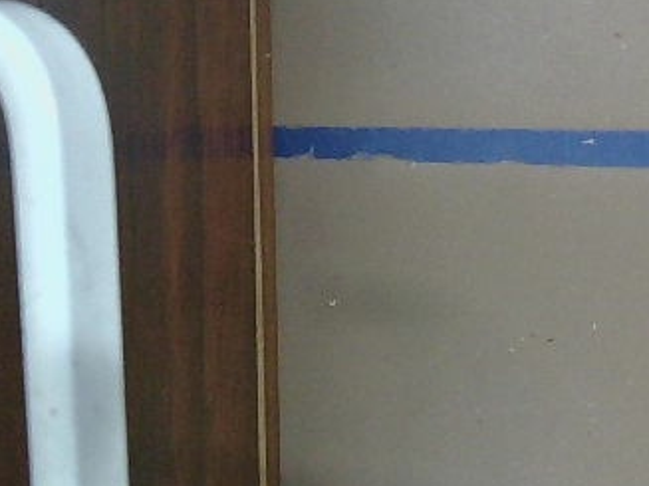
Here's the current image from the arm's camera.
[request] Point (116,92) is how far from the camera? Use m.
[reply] roughly 0.19m
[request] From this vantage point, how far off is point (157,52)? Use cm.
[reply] roughly 20cm
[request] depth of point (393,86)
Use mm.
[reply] roughly 263mm
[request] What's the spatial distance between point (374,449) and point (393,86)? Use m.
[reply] roughly 0.11m
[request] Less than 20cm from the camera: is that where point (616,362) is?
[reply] nope
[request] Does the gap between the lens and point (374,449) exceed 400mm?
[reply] nope
